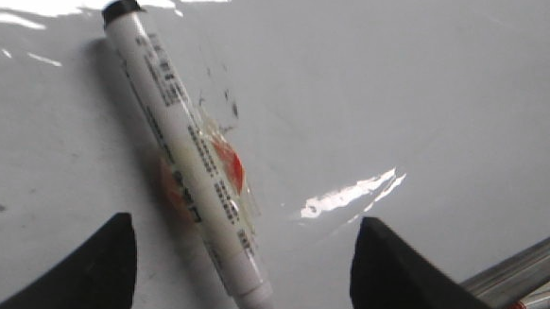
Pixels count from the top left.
Query: How far does the marker seen at (193, 173) sit to either side of the jaws? (in m) Tell me briefly.
Result: Close to 0.017 m to the left.
Query: What's the along-axis gap between the gripper tips and the marker seen at (193, 173)? (in m) Tell me briefly.
Result: It's 0.040 m.
